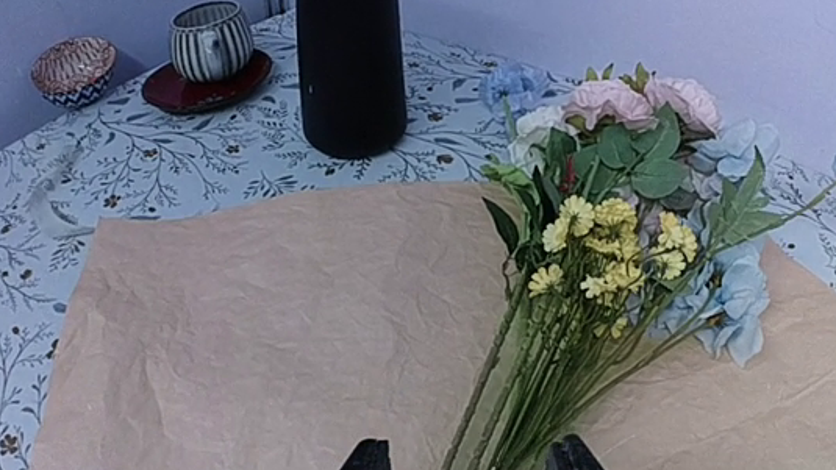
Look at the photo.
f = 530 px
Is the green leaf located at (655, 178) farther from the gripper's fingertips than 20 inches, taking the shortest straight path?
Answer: No.
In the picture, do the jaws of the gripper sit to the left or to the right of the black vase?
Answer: right
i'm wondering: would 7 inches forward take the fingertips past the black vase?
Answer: No.
